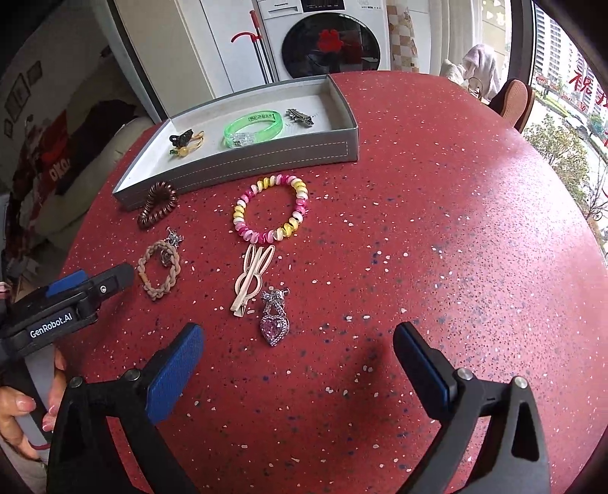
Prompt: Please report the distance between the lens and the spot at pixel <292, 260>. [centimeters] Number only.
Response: 16.2

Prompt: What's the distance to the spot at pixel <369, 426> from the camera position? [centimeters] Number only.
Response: 9.9

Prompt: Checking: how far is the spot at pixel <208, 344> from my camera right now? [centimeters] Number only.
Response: 14.1

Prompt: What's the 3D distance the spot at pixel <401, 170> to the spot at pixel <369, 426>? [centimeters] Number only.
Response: 20.3

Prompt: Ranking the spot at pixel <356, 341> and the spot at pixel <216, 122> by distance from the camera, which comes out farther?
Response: spot at pixel <216, 122>

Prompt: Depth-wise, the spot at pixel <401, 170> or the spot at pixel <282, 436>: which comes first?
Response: spot at pixel <282, 436>

